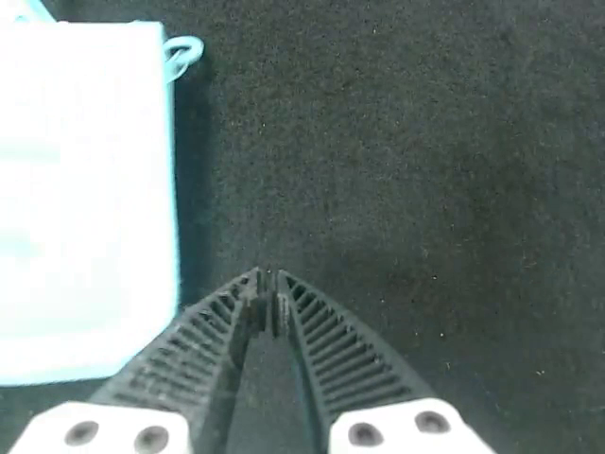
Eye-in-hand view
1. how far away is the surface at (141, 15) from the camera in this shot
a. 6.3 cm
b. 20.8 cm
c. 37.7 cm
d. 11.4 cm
b
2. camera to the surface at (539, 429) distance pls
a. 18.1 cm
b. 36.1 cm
a
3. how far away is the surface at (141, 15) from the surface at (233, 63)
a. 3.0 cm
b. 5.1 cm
b
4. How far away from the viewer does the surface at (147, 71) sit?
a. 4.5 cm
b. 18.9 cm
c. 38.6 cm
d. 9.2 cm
b
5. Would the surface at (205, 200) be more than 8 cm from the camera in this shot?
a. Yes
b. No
a
